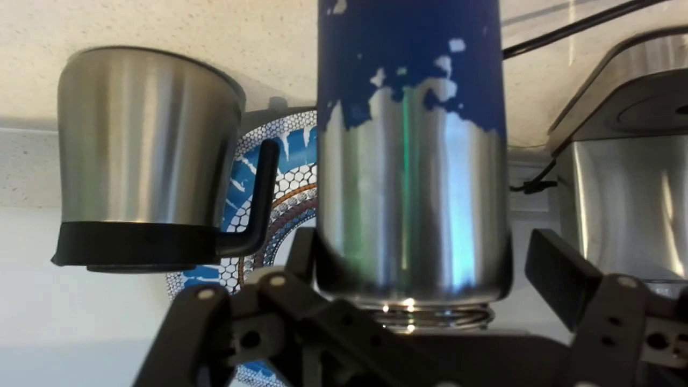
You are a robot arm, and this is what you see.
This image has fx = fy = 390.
the flask @ (411, 177) camera depth = 13.1 cm
3D dist the surface at (646, 348) to the surface at (441, 76) = 10.2 cm
further back: the surface at (394, 193) or the surface at (265, 144) = the surface at (265, 144)
3D distance between the flask @ (411, 177) and the surface at (20, 28) = 33.0 cm
